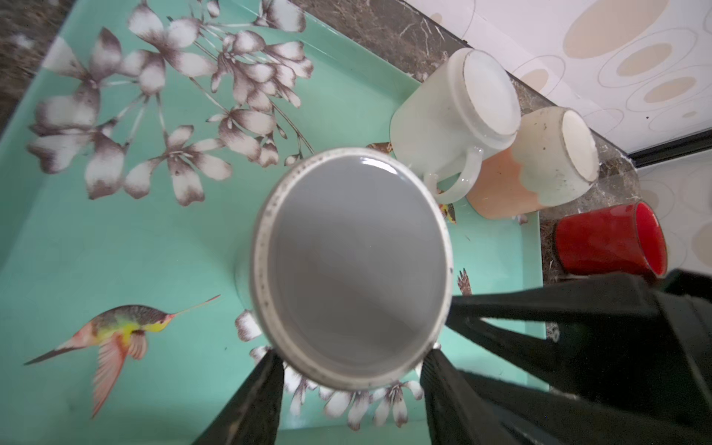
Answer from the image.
In terms of the image's left and right, which way does the green tray at (100,254) go to reach the handle?
right
Imagine someone sliding the green tray at (100,254) over to the mug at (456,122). Right or left, in the image?
right
in the picture, is the mug down or up relative to the green tray at (100,254)?
up
Looking at the frame, which way is the green tray at (100,254) from the handle, up or down?
down
